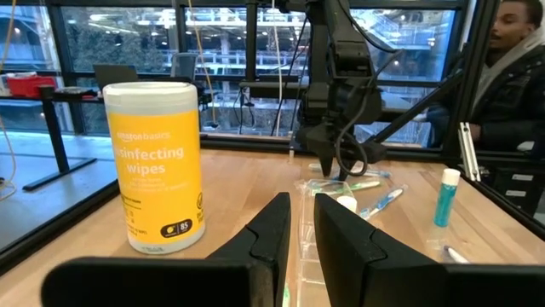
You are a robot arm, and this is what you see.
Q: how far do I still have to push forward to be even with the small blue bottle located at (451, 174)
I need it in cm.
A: 29.4
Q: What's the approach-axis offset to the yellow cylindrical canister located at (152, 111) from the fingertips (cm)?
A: 20.3
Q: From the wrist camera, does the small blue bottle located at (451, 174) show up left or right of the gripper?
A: right
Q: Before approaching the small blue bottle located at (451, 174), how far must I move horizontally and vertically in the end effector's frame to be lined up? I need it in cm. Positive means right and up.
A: (26.3, -11.6)
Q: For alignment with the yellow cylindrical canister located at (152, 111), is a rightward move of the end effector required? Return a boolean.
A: False
